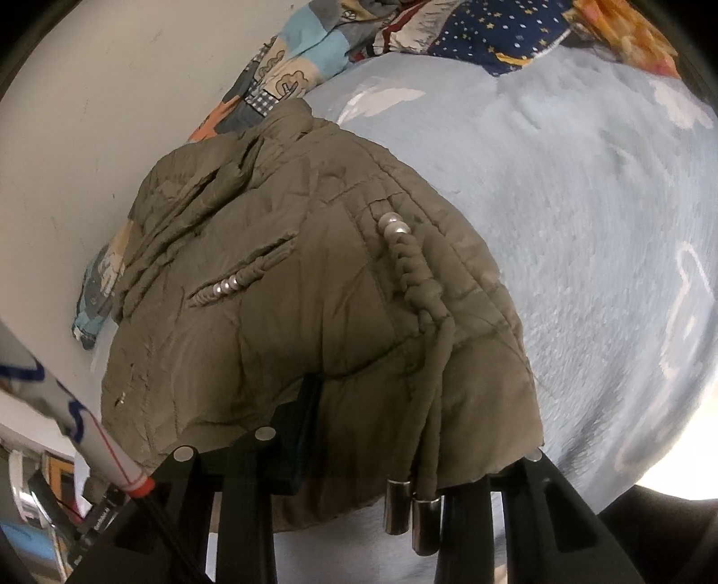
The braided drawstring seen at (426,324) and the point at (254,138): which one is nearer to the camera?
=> Should be the braided drawstring seen at (426,324).
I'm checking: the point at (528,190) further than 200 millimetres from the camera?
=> No.
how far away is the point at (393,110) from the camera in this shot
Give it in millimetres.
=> 258 millimetres, roughly.
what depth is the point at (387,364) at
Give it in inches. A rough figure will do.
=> It's about 4 inches away.
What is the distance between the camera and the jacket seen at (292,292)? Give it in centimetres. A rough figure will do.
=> The jacket seen at (292,292) sits about 13 centimetres away.
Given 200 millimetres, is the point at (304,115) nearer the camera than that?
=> No.
